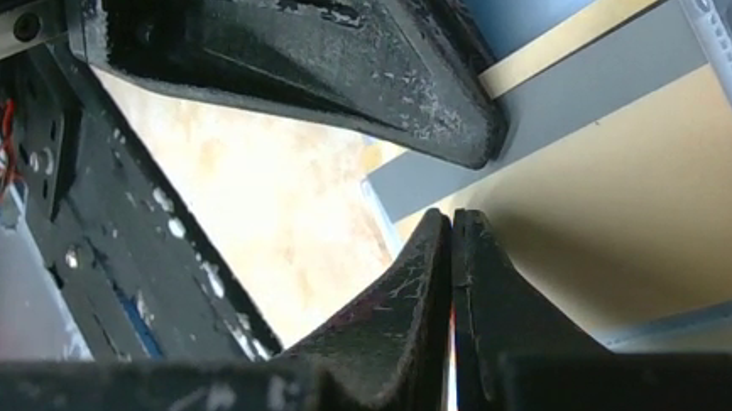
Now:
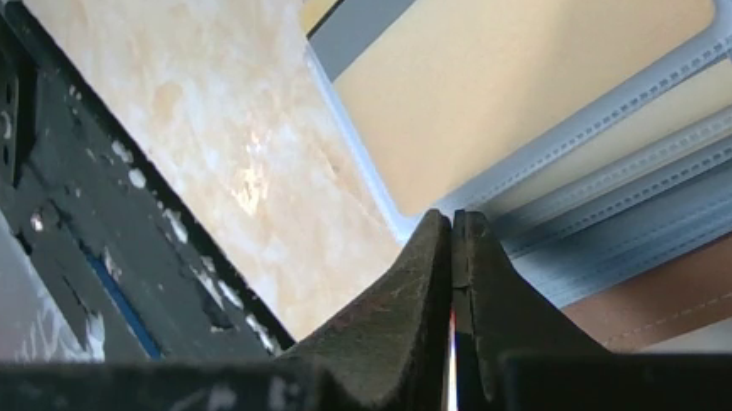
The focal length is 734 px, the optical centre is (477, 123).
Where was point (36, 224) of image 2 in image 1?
[70, 260]
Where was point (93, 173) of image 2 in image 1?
[132, 217]
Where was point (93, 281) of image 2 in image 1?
[125, 323]
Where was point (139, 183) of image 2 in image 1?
[178, 233]
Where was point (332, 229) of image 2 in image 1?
hidden
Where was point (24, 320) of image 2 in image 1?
[50, 351]
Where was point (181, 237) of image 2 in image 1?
[218, 291]
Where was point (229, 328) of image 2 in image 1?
hidden
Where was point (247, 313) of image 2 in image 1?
hidden
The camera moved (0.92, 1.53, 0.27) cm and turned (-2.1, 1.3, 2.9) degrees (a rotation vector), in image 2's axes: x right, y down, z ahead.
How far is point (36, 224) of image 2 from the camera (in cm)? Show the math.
Match in image 1: (70, 260)
Lens distortion: small
With the camera's turn undone = (70, 260) rotated by (2.1, -1.3, -2.9) degrees = (58, 255)
Parallax in y = 255 - 224 = 31 px
Pixels from centre = 255 - 123 = 132 px
Depth = (focal length * move down - pixels from centre * move ahead) / parallax = (734 * 1.53 - 132 * 0.27) / 31 = (1123.02 - 35.64) / 31 = 1087.38 / 31 = 35.1 cm
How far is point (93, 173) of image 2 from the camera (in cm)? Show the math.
Match in image 1: (132, 217)
Lens distortion: small
With the camera's turn undone = (132, 217) rotated by (2.1, -1.3, -2.9) degrees = (118, 208)
Parallax in y = 208 - 173 = 35 px
Pixels from centre = 208 - 123 = 85 px
Depth = (focal length * move down - pixels from centre * move ahead) / parallax = (734 * 1.53 - 85 * 0.27) / 35 = (1123.02 - 22.95) / 35 = 1100.07 / 35 = 31.4 cm
